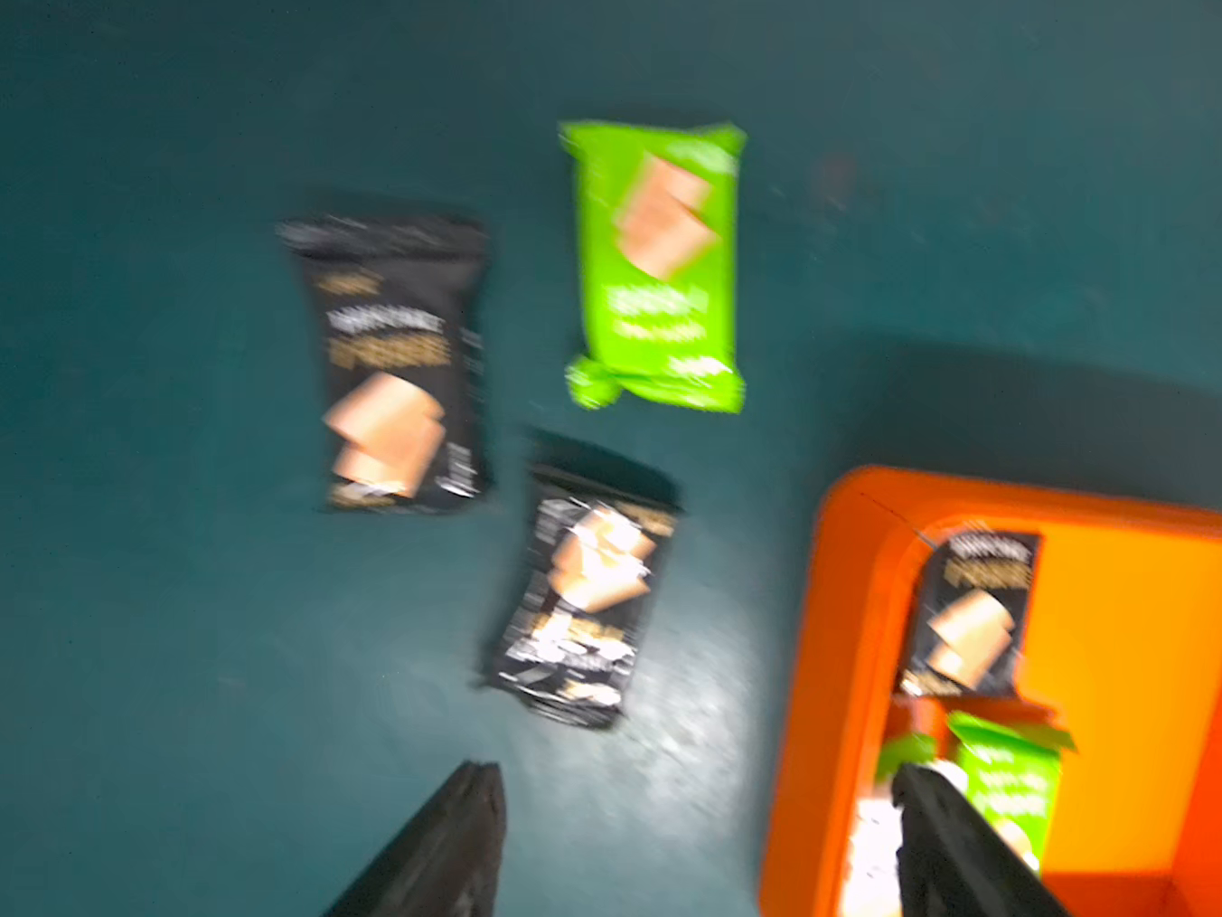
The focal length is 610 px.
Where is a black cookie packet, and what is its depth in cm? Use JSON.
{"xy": [560, 660], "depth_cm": 19.4}
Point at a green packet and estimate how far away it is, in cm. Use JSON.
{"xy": [657, 181], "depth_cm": 18.0}
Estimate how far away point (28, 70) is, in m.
0.165
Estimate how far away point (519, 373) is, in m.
0.196
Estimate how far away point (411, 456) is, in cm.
17.8
